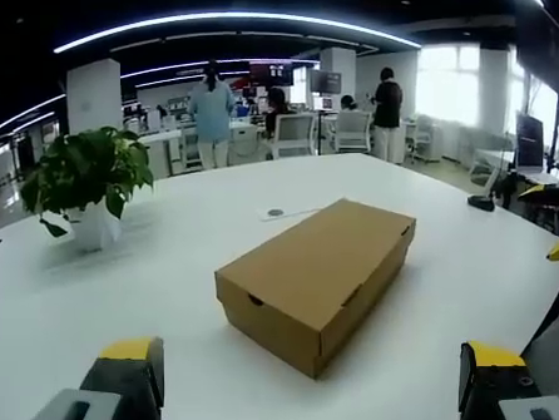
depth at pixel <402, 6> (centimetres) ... 298.3
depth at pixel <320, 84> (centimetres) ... 346.4
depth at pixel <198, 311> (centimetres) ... 37.1
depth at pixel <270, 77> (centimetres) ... 307.7
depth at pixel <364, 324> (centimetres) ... 32.8
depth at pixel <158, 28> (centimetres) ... 343.1
